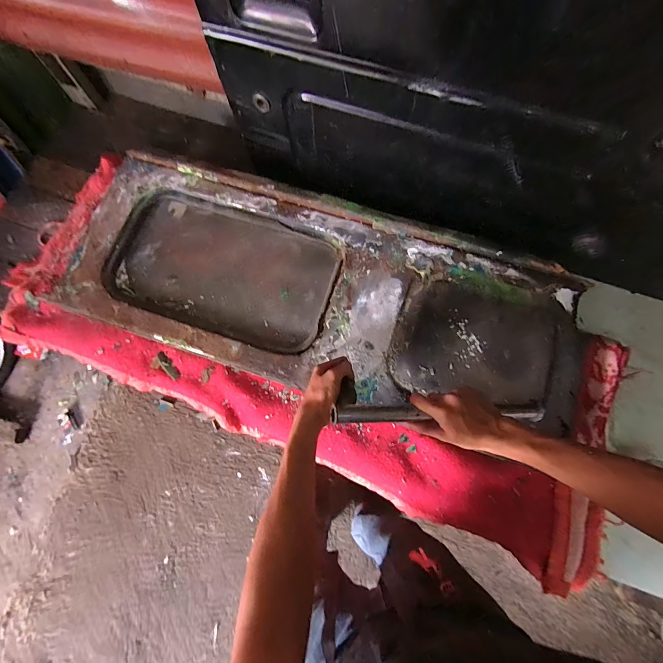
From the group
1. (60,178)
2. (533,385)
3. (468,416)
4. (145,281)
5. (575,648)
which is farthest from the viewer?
(575,648)

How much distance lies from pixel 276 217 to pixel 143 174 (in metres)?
0.31

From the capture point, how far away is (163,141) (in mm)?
857

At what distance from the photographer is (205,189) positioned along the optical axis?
2.337ft

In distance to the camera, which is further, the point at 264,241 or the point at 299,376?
the point at 264,241

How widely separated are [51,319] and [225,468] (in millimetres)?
789

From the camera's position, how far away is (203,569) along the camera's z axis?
117.5 centimetres

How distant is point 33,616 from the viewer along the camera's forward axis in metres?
1.14

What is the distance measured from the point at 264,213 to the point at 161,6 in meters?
0.38

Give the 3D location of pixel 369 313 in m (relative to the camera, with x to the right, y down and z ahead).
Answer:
(0.074, -0.035, 0.649)

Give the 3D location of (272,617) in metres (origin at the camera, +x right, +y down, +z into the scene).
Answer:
(-0.054, 0.263, 0.310)

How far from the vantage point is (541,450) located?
425mm

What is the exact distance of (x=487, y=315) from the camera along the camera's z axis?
635mm

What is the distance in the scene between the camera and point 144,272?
0.69 m

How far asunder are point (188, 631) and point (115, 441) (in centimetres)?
70.0

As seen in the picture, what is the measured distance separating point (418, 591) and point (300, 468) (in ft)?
0.84

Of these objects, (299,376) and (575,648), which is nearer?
(299,376)

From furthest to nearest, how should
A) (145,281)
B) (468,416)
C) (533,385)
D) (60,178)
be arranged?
(60,178) > (145,281) > (533,385) > (468,416)

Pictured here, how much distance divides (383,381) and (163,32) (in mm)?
767

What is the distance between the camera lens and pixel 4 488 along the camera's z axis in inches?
53.27

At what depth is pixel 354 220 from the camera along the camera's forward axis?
69.0cm

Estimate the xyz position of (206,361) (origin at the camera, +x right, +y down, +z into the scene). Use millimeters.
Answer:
(-255, 62, 687)

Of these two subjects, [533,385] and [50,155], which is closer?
[533,385]
